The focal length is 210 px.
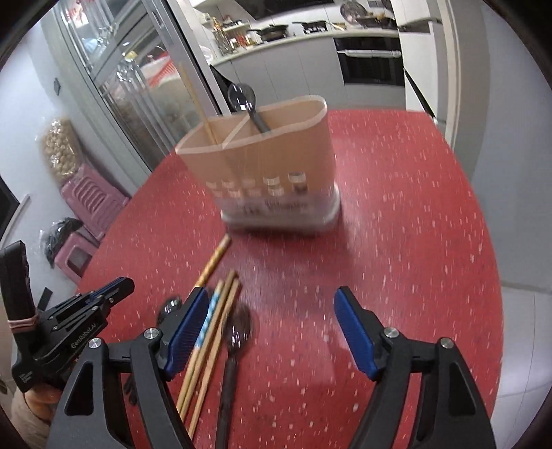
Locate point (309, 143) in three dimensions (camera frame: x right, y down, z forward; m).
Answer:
(0.031, -0.072, 0.153)

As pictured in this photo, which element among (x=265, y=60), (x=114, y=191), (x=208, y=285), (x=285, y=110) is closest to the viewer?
(x=285, y=110)

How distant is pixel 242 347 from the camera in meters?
0.180

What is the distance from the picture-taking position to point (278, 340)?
180 millimetres

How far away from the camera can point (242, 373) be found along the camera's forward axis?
16.8cm

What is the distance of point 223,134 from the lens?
0.229 m

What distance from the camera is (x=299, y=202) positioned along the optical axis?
21.5cm

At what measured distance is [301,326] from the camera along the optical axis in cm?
18.2

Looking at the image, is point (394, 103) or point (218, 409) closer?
point (218, 409)

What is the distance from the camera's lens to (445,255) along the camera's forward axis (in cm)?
16.5

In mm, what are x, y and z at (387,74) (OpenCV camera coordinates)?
(923, -1269, 1114)

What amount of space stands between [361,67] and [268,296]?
1843 mm

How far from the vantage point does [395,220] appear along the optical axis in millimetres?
213

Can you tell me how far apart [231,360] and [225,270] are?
108 mm

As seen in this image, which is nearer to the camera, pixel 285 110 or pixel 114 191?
pixel 285 110

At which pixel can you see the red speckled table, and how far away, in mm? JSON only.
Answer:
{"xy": [396, 207], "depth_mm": 222}

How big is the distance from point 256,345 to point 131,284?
0.486 feet

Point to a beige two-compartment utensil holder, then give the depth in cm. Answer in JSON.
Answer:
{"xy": [272, 162], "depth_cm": 17.8}

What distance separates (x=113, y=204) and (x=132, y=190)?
0.673 ft
